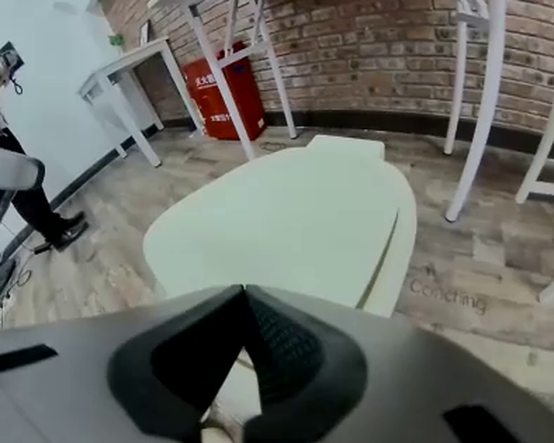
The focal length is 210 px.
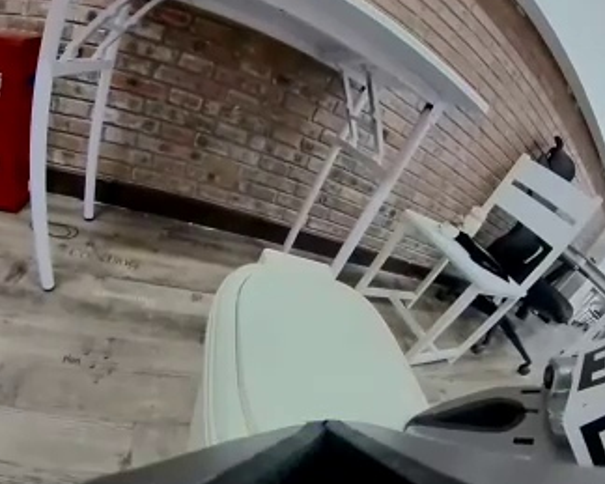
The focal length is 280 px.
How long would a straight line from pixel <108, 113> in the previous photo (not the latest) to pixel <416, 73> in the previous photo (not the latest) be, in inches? 90.8
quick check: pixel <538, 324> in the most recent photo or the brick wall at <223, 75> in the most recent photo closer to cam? brick wall at <223, 75> in the most recent photo
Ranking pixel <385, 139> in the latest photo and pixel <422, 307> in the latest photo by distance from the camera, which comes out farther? pixel <422, 307> in the latest photo
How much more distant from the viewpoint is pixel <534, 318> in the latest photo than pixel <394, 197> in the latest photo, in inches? 35.9
